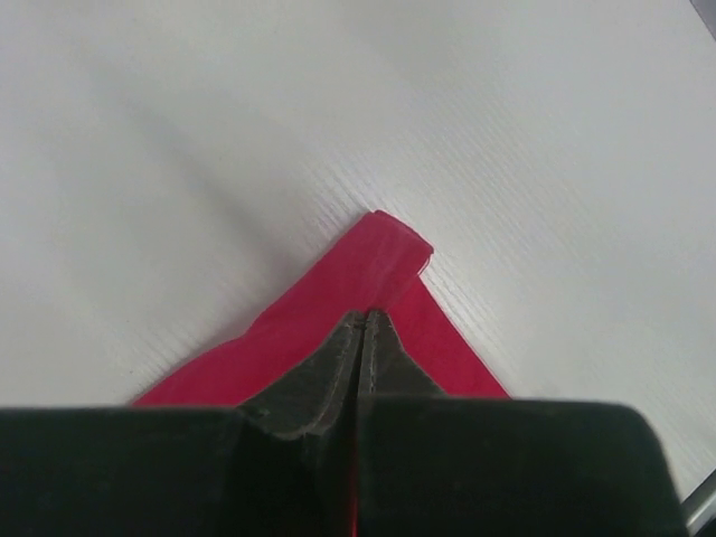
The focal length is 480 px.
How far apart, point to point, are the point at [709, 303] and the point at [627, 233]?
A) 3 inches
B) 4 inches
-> A)
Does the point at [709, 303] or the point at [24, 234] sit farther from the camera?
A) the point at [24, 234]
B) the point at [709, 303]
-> B)
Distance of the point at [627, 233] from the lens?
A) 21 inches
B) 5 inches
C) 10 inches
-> C)
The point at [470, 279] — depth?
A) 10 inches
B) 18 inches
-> A)
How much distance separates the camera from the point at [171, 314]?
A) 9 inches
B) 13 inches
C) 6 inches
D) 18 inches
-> A)
